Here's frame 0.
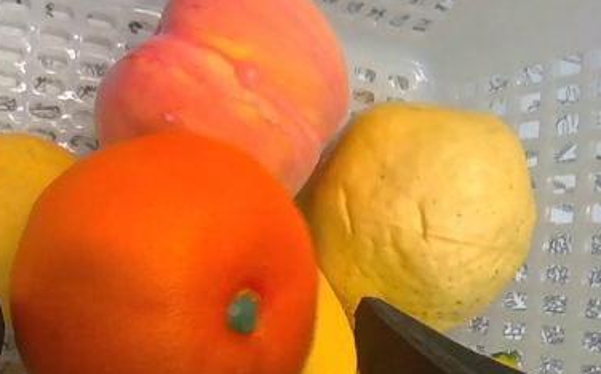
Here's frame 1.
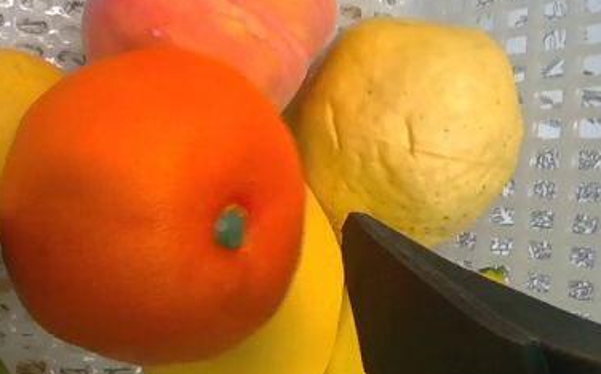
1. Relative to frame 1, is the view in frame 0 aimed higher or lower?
Higher
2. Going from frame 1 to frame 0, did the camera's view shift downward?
No
